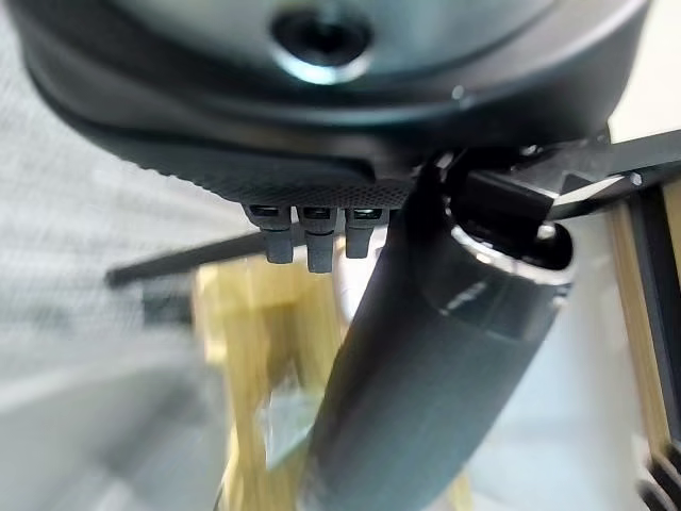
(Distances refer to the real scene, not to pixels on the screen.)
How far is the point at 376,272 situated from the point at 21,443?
0.390 metres

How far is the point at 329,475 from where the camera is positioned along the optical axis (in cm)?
9.2

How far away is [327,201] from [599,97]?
0.058 metres

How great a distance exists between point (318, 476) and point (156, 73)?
10.2cm

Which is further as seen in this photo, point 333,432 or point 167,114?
point 333,432

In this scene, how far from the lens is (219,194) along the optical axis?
8.1 cm

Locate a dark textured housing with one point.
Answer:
(319, 117)

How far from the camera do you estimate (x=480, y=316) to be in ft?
0.186

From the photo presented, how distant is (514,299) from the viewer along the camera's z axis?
0.178 ft

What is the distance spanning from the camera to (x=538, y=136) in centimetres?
5.5

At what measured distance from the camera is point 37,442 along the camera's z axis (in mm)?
288

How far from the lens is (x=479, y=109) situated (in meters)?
0.049

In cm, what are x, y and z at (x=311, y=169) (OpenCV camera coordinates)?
(-0.9, -1.9, 6.3)

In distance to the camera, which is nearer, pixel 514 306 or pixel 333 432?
pixel 514 306

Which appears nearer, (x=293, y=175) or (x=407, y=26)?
(x=407, y=26)

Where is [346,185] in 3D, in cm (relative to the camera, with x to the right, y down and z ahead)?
(-0.2, -1.9, 7.2)

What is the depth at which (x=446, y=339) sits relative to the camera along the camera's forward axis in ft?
0.198
